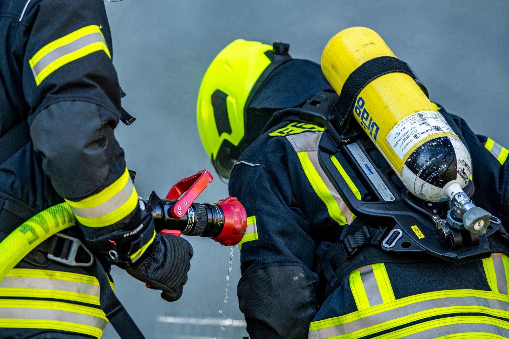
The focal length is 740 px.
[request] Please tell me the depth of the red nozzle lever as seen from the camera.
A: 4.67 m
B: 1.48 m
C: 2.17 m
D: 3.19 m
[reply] B
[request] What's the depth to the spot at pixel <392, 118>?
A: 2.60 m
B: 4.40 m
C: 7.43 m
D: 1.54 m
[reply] D
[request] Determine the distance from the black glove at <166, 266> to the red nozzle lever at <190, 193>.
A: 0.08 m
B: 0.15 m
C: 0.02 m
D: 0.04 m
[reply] B
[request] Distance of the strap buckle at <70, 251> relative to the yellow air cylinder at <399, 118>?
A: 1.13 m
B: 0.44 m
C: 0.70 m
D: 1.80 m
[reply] C
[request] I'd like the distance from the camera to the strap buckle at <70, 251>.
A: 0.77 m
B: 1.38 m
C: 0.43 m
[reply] B
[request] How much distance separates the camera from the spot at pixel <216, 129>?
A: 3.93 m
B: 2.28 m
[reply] B
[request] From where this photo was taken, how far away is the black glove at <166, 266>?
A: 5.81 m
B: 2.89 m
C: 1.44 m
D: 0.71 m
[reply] C
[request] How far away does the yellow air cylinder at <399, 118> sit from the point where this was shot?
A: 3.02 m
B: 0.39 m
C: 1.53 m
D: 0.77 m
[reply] C
